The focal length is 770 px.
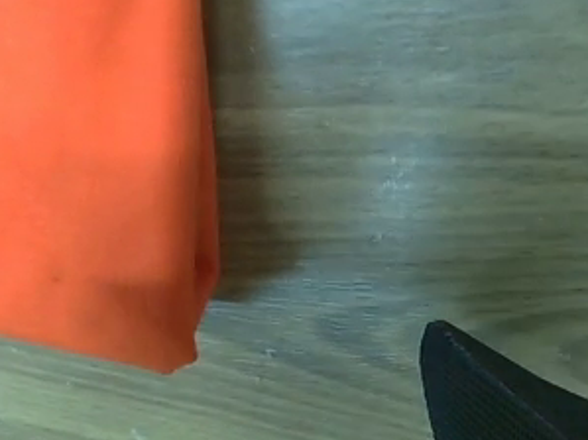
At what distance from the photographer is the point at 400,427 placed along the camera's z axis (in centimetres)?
17.6

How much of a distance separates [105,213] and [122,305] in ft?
0.07

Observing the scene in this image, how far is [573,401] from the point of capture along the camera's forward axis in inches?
4.06

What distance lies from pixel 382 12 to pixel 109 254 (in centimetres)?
7.5

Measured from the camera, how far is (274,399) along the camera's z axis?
187 millimetres

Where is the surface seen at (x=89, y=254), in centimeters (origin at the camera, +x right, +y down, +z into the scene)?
(-4.5, 0.8, 16.7)

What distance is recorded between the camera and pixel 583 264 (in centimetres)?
14.8

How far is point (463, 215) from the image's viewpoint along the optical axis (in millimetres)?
154

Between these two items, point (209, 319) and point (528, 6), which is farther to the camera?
point (209, 319)

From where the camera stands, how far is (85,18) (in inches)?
6.08

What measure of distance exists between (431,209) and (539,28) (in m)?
0.04

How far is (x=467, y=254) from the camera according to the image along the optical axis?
0.16m

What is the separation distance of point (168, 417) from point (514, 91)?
0.12 meters

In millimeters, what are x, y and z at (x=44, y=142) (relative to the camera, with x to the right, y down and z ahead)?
(-55, -17, 166)

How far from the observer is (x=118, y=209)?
0.16 meters

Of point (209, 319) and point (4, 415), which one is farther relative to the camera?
point (4, 415)

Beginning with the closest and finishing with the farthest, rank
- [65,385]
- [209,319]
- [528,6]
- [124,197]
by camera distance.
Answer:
[528,6]
[124,197]
[209,319]
[65,385]

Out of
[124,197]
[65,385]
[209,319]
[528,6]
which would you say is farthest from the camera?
[65,385]

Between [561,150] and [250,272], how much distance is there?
0.07 m

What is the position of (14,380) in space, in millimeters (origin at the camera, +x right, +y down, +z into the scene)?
(-83, 47, 221)

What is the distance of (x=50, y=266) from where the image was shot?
0.17m

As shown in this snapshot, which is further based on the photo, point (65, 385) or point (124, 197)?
point (65, 385)

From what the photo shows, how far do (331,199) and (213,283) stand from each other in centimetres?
3.2
